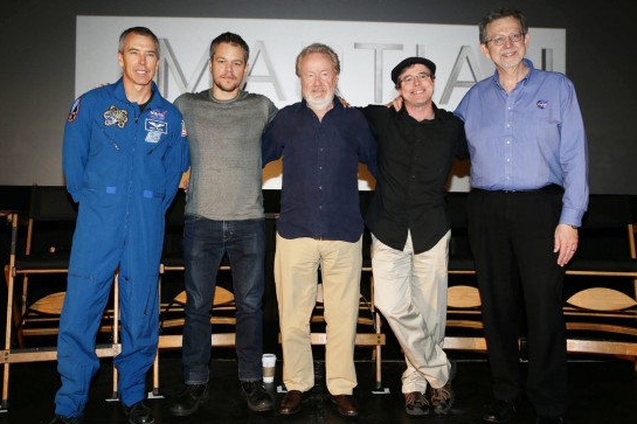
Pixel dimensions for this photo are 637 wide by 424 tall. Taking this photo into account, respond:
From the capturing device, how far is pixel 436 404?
2.88 metres

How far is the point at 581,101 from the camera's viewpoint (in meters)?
4.70

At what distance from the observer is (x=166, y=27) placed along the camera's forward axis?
4521 millimetres

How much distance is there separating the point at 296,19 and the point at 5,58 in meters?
2.36

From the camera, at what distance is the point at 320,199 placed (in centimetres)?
283

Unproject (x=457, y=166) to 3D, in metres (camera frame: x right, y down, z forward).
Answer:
(1.17, -0.38, 4.70)

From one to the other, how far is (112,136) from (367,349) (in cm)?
277

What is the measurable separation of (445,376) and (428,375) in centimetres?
11

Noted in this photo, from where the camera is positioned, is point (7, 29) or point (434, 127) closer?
point (434, 127)

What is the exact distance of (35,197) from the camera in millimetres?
3676

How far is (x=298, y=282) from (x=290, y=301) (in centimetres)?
11

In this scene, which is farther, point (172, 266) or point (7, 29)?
point (7, 29)

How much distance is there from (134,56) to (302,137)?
904 mm

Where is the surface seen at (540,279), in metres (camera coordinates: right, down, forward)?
(1.05, 0.32, 2.66)

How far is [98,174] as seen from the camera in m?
2.66

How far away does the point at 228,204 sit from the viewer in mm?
2895

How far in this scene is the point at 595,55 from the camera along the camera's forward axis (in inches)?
185

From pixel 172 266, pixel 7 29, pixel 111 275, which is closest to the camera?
pixel 111 275

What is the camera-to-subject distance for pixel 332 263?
285cm

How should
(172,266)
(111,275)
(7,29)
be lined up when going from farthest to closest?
(7,29) → (172,266) → (111,275)

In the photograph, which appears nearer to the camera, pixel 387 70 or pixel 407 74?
pixel 407 74

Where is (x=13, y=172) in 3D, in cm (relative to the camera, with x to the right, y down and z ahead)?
(-244, -32, 447)

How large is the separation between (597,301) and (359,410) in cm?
188
